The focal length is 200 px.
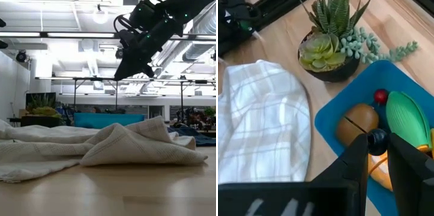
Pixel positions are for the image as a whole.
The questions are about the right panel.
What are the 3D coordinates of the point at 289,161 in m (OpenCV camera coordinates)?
(-0.052, 0.078, 0.296)

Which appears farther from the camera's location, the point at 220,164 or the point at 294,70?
the point at 294,70

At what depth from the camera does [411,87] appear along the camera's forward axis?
229 mm

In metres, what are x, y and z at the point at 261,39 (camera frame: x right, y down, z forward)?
(-0.148, -0.160, 0.487)

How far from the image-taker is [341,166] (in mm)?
68

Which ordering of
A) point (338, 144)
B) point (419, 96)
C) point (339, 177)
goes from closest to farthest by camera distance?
point (339, 177)
point (419, 96)
point (338, 144)

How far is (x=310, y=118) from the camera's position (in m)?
0.335

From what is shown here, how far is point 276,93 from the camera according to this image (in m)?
0.366

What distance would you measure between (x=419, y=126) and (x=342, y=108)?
0.105m

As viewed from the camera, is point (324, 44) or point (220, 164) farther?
point (220, 164)

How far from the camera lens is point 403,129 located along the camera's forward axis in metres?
0.222

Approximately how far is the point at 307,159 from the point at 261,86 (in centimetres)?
16.2

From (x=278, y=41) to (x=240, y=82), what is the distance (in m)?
0.138

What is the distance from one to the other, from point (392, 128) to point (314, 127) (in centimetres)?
13.7

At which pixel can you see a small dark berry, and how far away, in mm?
(376,141), 103 mm

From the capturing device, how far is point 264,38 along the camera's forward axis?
0.482 m

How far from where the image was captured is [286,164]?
0.293 m

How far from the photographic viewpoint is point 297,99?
0.347m
